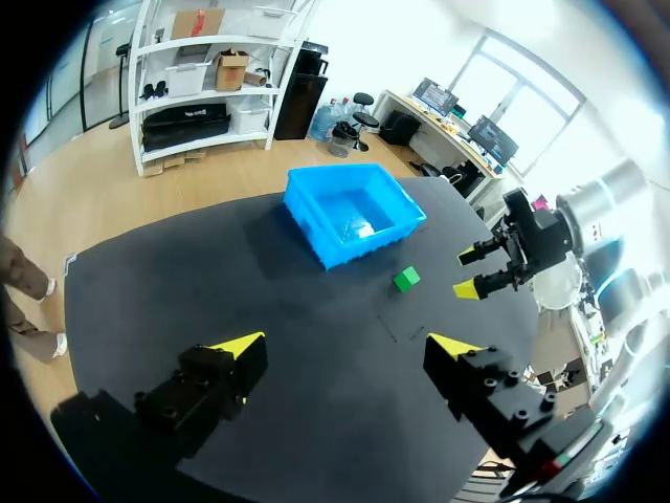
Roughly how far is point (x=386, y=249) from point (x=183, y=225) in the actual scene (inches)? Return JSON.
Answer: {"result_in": 14.4}
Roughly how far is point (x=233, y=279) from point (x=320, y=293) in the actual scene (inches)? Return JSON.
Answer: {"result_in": 5.0}
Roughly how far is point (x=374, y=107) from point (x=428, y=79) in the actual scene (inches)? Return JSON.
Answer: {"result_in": 36.0}
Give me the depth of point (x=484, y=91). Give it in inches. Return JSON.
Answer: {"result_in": 83.9}
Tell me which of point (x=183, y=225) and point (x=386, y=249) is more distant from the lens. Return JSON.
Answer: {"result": "point (x=386, y=249)"}
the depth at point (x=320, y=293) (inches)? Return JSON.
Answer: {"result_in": 12.4}
